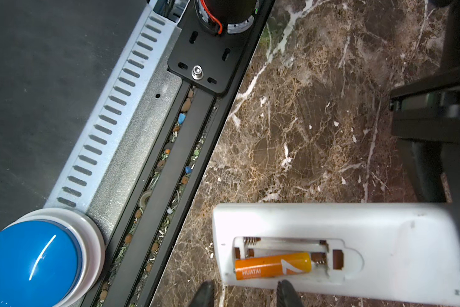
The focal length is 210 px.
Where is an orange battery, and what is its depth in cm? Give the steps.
Location: (270, 266)
Endpoints: (235, 270), (311, 262)
Apparent size = √((311 - 235)² + (270 - 262)²) = 76 px
Physical size ≈ 4.2 cm
Distance = focal length · physical size / apparent size = 210 · 4.2 / 76 = 11.6 cm
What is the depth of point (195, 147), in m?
0.245
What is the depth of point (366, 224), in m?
0.106
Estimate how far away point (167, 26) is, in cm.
24.6
